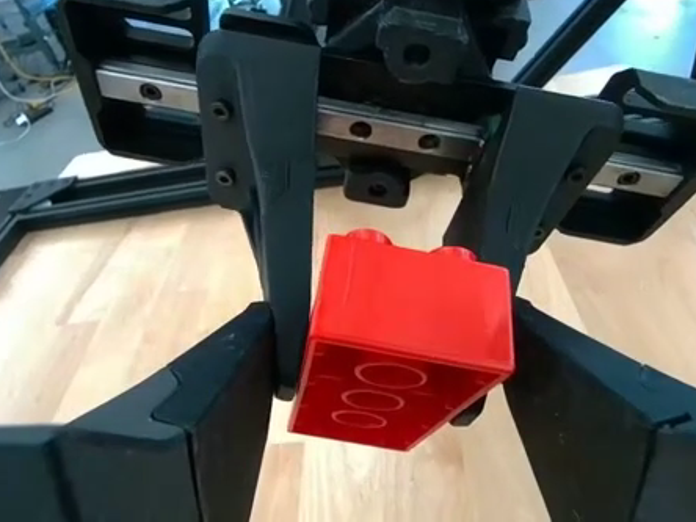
Euclidean distance to the red block from fingertips (millimeters) = 23
